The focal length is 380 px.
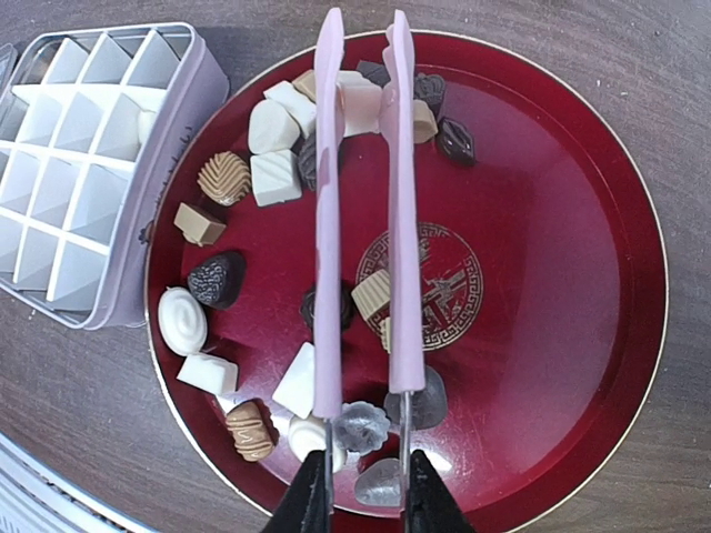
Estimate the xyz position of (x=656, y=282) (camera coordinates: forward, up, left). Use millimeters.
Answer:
(178, -11, -177)

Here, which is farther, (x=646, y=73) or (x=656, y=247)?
(x=646, y=73)

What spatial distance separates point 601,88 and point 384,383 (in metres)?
0.25

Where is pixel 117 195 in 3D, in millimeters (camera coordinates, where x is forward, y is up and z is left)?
(200, 42, 153)

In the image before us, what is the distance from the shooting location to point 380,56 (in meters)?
0.20

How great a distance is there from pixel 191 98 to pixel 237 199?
0.07m

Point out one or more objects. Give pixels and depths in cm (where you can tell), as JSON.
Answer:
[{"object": "white divided box", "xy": [89, 144]}, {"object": "red plate", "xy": [578, 289], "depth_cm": 19.9}]

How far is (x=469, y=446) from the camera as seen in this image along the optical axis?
19.2 cm

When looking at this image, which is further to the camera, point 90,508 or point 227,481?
point 90,508

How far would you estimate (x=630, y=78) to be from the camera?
0.707 ft

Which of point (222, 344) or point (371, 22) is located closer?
point (222, 344)

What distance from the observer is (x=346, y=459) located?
18.8 cm

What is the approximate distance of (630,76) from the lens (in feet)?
0.71

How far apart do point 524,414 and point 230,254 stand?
0.627 feet

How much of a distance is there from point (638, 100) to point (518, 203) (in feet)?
0.48

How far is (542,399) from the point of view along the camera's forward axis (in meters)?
0.19

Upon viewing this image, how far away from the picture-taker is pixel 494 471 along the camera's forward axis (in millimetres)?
189

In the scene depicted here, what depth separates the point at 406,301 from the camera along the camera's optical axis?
0.263 feet
